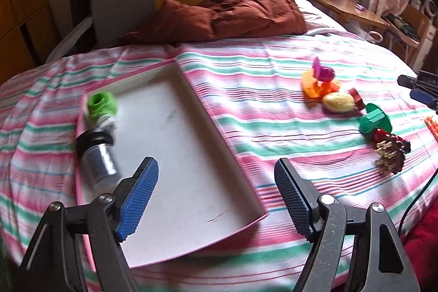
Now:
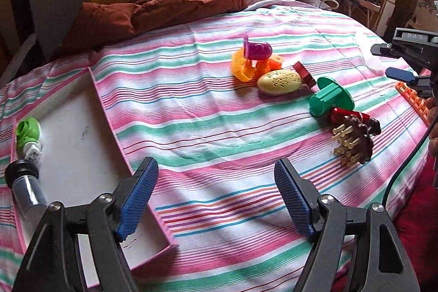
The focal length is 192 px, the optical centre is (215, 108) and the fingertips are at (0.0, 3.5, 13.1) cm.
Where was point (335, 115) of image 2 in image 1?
[378, 134]
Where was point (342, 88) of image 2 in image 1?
[385, 114]
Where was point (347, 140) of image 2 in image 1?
[387, 152]
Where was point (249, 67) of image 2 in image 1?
[316, 86]
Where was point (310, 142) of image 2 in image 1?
[358, 152]
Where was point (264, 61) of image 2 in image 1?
[328, 83]
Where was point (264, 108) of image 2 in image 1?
[326, 121]
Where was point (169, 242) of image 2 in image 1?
[260, 216]
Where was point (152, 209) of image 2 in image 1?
[247, 188]
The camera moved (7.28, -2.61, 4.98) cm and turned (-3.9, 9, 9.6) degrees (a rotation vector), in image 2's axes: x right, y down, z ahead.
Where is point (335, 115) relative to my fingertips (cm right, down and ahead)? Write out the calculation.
In image 1: (378, 134)
Lens distortion: too large to triangulate
Depth by eye ≈ 22.7 cm
Right of the camera ≈ 16.5 cm
Down from the camera ≈ 0.9 cm
Offset = (right, down, depth) - fingertips = (16.5, 0.9, 22.7) - (0.0, 3.5, 13.1) = (16.5, -2.6, 9.6) cm
Between the fingers? no
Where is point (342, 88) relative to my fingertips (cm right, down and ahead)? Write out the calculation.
In image 1: (385, 114)
Lens distortion: too large to triangulate
Depth by eye ≈ 23.7 cm
Right of the camera ≈ 18.7 cm
Down from the camera ≈ -3.0 cm
Offset = (right, down, depth) - fingertips = (18.7, -3.0, 23.7) - (0.0, 3.5, 13.1) = (18.7, -6.5, 10.6) cm
Between the fingers? no
